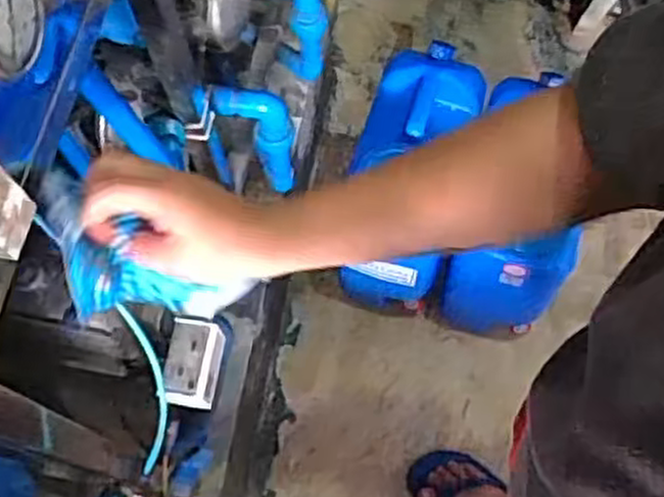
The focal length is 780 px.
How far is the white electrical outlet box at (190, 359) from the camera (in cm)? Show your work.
Opposite edges: (201, 319), (187, 409)
True size ≈ 9.7 cm
Size in the image = √((201 − 187)² + (409 − 319)²) = 91 px
Distance from the camera = focal length × true size ÷ size in the image = 780 × 9.7 ÷ 91 = 83.1 cm
